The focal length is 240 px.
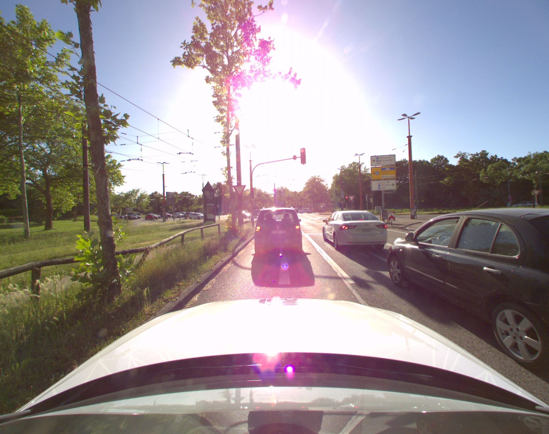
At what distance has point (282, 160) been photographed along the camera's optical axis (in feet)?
57.6

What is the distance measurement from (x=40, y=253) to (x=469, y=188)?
74.5 meters

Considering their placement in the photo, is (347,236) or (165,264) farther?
(347,236)

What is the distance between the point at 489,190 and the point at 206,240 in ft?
242

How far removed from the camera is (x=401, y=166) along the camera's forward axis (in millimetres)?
63835

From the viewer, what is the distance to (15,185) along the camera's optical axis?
96.0 feet

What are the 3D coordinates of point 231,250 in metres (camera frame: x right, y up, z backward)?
(-1.50, -1.15, -8.25)

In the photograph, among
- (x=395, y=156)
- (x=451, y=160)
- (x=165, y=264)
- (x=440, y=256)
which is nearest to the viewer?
(x=440, y=256)

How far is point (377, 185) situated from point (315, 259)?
17532 millimetres

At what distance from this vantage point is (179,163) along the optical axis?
23492mm

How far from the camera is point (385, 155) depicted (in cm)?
2180

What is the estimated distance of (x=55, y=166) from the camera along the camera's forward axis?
92.9 feet

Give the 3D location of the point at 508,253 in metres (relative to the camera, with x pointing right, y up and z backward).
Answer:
(2.54, -0.39, -2.59)

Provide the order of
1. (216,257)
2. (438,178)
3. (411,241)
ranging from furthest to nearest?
(438,178) > (216,257) > (411,241)

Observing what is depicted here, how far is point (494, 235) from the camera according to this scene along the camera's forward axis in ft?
10.1

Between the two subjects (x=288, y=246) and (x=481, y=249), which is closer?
(x=481, y=249)

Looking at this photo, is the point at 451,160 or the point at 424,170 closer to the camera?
the point at 424,170

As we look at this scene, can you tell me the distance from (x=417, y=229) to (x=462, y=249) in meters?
1.14

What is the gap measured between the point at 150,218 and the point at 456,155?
8337 centimetres

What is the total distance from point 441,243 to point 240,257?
18.6ft

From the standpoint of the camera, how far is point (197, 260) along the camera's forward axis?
6507mm

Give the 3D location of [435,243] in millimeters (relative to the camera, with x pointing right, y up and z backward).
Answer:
(2475, -398, -3670)

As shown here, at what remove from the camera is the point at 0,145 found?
2013 cm
